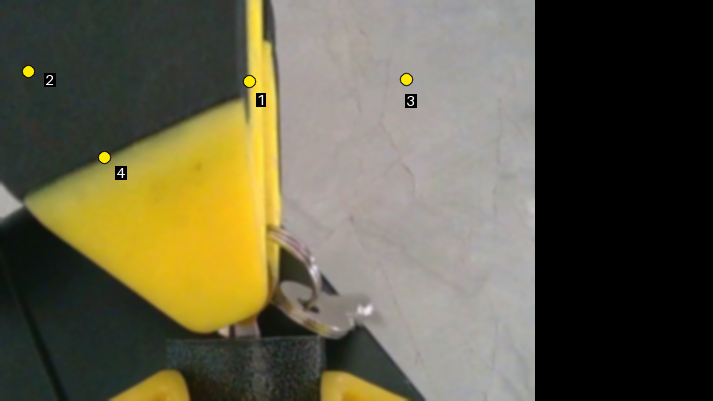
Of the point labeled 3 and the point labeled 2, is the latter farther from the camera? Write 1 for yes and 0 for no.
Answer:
0
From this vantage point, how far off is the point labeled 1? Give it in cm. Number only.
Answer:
6.6
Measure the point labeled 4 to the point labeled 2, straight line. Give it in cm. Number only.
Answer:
1.7
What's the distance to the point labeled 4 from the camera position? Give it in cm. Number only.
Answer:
6.3
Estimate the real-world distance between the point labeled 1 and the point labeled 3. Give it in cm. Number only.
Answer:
33.1
